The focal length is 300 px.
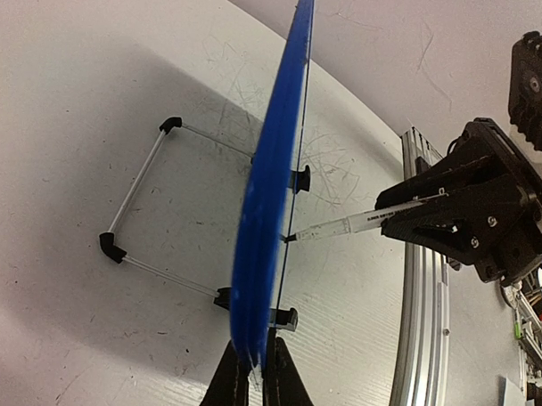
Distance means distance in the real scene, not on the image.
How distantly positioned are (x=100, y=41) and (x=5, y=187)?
228 mm

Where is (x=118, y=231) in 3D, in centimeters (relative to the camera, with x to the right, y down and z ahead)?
(-12.0, 2.4, 21.8)

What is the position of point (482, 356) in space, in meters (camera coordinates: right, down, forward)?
(0.397, 0.289, 0.424)

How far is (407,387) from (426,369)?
0.05 m

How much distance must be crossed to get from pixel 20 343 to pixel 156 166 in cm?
19.1

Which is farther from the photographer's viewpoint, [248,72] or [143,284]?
[248,72]

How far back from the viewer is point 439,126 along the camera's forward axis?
621 mm

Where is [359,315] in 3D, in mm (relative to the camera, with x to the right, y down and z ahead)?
(100, 127, 317)

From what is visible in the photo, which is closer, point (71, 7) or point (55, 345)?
point (55, 345)

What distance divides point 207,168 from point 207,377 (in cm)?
19.4

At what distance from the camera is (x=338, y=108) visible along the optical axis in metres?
0.54

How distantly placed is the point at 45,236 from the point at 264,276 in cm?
20.7

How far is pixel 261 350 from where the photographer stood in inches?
2.63

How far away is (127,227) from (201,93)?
0.659ft

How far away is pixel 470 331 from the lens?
43.1cm

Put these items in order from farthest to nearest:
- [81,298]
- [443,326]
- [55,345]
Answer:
[443,326], [81,298], [55,345]

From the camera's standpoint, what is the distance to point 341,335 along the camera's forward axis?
0.29m

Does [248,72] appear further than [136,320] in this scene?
Yes

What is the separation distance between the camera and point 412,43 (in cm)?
51.4

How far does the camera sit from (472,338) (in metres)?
0.43

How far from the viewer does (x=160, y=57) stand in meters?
0.34

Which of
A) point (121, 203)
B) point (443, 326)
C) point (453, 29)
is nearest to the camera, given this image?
point (121, 203)

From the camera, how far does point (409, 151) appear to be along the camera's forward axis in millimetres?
601
